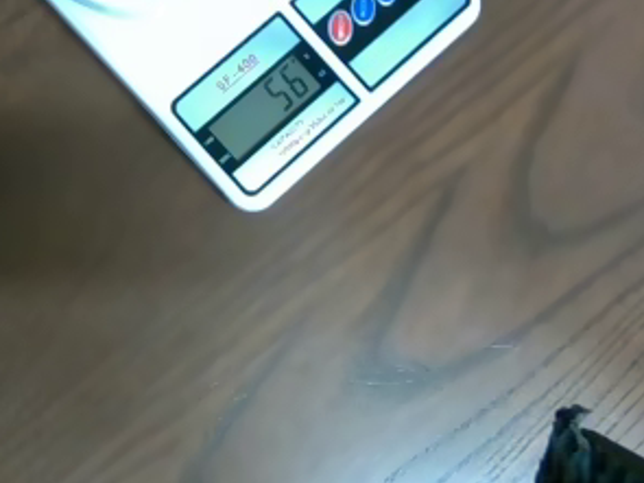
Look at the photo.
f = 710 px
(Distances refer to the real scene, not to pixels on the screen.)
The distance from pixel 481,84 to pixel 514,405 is 14.8 centimeters.
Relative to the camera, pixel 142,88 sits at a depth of 30.6 centimeters.
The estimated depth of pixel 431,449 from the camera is 32.1 centimeters.
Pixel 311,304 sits 32.4 centimeters from the camera.
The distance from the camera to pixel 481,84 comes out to 35.2 centimeters.
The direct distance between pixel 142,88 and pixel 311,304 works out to 12.2 centimeters.
